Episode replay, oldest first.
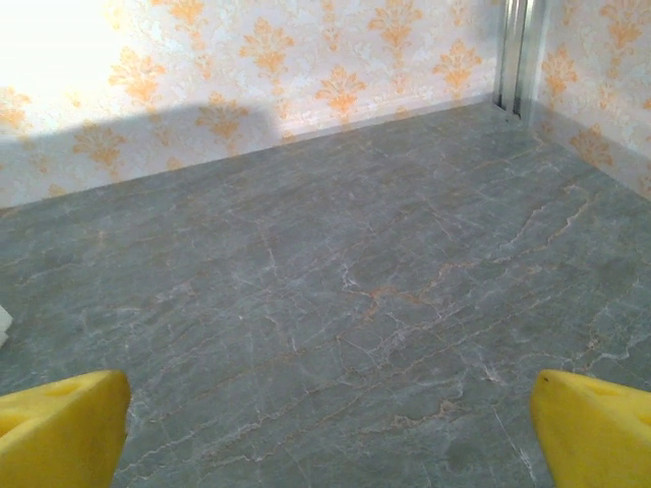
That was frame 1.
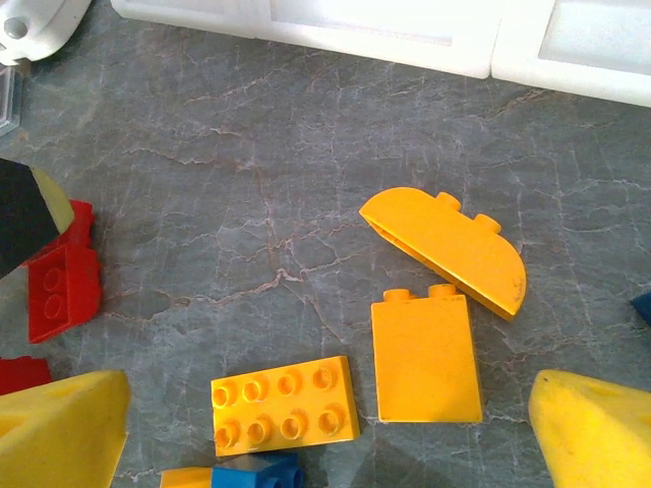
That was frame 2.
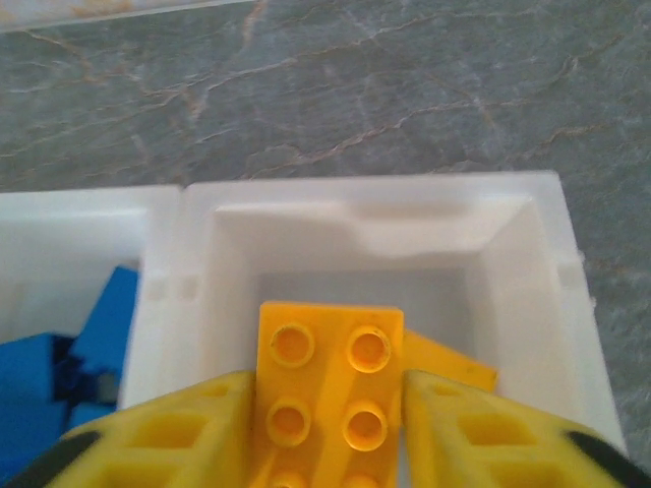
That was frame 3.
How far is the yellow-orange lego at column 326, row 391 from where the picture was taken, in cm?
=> 8.7
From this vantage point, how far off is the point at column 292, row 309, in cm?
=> 8.9
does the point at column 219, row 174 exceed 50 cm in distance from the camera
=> nope
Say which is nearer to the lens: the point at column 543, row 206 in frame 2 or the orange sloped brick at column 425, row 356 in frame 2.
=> orange sloped brick at column 425, row 356 in frame 2
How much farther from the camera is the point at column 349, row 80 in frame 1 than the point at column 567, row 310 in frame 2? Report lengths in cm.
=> 31.9
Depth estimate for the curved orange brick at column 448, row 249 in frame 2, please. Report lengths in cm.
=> 13.3
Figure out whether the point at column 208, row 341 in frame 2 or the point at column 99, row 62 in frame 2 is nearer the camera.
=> point at column 208, row 341 in frame 2
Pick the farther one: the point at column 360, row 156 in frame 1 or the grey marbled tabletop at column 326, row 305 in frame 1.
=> point at column 360, row 156 in frame 1
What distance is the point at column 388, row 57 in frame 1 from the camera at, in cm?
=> 45.5
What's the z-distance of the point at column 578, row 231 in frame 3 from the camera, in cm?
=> 20.1
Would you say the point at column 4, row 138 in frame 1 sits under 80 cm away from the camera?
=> yep
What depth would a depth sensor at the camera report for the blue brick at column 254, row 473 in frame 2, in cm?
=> 13.8
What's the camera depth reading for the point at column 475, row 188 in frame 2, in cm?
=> 16.7
